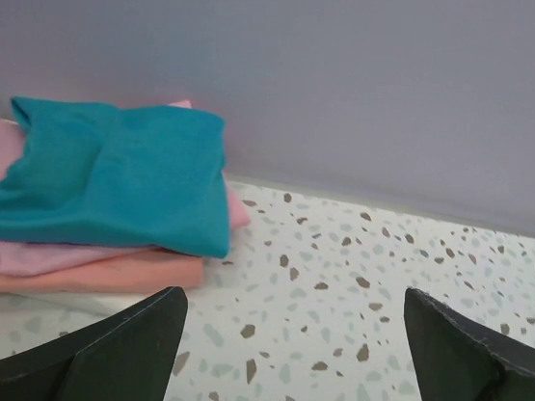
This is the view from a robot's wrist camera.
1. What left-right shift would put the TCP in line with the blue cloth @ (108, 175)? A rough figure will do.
205 mm left.
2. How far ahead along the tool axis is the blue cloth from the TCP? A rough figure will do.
Roughly 226 mm.
